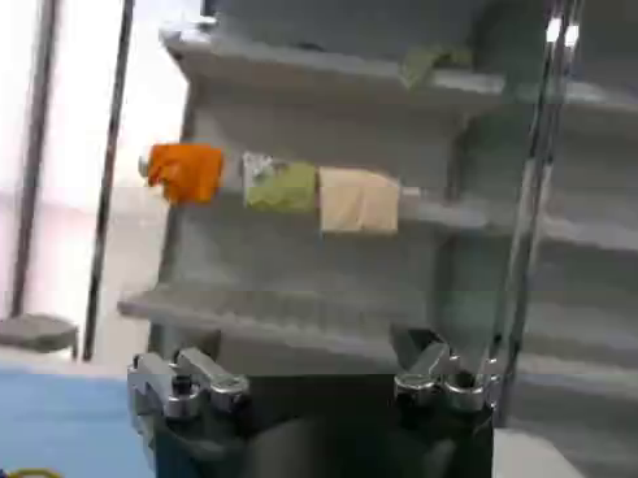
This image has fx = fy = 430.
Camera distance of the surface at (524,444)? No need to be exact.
roughly 0.4 meters
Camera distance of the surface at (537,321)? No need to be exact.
roughly 1.2 meters
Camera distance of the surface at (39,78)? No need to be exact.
roughly 1.6 meters
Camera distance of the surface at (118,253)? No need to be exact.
roughly 1.3 meters
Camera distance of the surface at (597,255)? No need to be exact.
roughly 1.3 meters
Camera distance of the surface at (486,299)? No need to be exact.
roughly 1.1 meters
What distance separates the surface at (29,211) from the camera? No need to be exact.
roughly 1.6 meters
